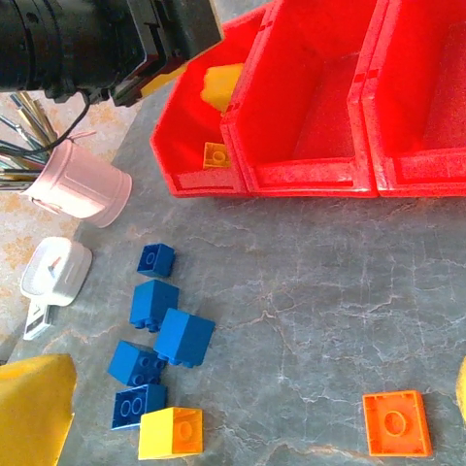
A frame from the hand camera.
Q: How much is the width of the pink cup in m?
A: 0.111 metres
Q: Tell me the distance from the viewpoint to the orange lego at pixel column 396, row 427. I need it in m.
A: 0.210 metres
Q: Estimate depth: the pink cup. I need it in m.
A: 0.497 metres
